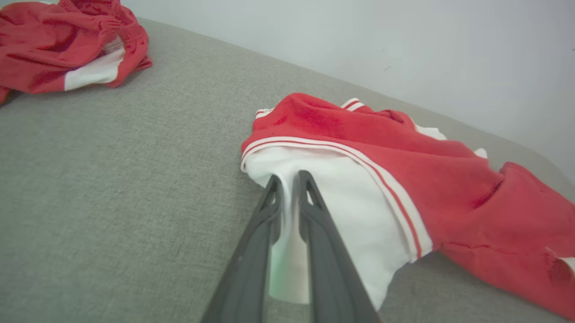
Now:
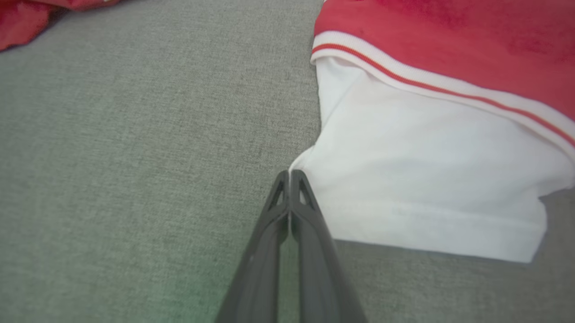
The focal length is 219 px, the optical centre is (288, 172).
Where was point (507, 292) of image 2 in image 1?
out of view
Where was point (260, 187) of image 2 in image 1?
[174, 284]
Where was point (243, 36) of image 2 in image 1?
[184, 141]
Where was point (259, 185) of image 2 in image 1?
[173, 282]
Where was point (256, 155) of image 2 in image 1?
[175, 254]
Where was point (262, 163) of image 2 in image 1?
[178, 262]
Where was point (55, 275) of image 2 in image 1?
out of view
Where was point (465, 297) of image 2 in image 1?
out of view
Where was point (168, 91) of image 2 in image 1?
[108, 189]
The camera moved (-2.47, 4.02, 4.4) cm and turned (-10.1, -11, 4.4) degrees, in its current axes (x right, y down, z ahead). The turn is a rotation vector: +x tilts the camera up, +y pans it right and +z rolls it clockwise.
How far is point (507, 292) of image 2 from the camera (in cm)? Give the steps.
Match in image 1: out of view, so can't triangulate
Estimated depth ≈ 9.6 cm
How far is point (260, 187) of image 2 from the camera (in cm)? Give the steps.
Match in image 1: (174, 284)
Lens distortion: small
With the camera's turn undone = (174, 284) rotated by (10.1, 11, -4.4) degrees = (235, 239)
Disparity in y = 239 − 187 = 52 px
Pixels from centre = 239 − 172 = 67 px
Depth = (focal length × move down − pixels from centre × move ahead) / disparity = (219 × 4.02 − 67 × 4.4) / 52 = (880.38 − 294.8) / 52 = 585.58 / 52 = 11.3 cm
